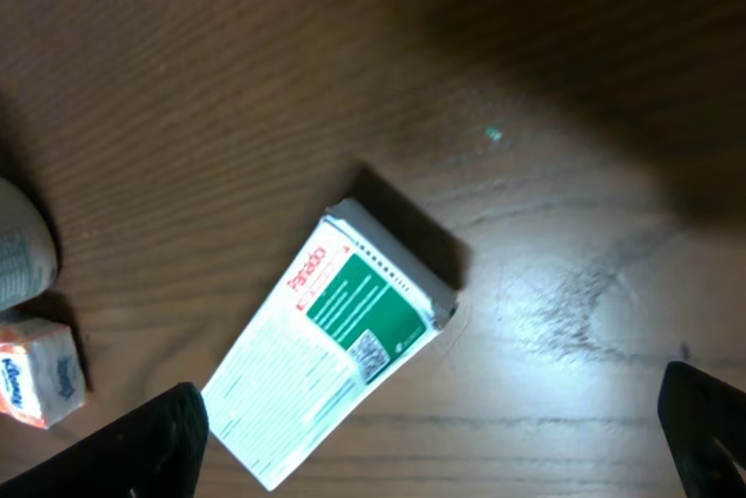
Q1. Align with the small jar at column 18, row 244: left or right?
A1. Left

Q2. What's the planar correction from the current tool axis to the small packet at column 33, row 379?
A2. Left by 19 centimetres, down by 8 centimetres

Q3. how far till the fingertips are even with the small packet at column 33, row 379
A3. About 10 centimetres

